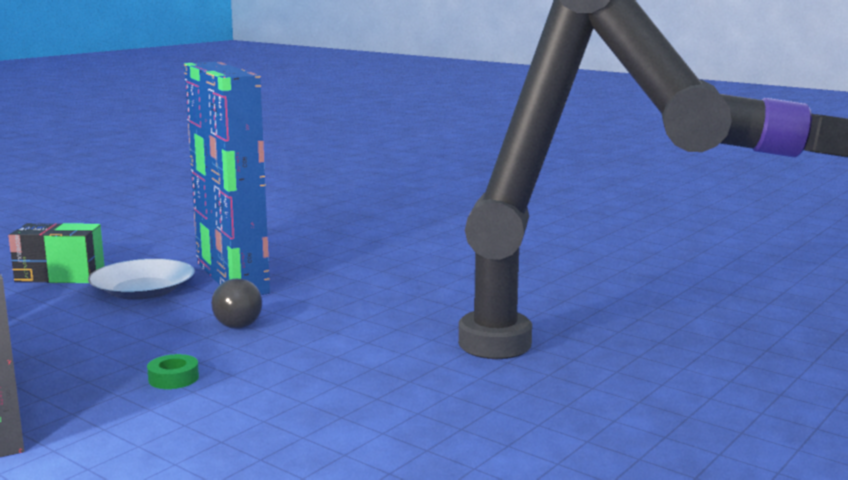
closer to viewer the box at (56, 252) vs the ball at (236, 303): The ball.
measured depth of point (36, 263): 1.48 m.
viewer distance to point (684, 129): 1.07 m.
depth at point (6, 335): 0.95 m.
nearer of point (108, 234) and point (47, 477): Point (47, 477).
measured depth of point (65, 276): 1.49 m.
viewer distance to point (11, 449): 0.98 m.
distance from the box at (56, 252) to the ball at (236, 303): 0.37 m.
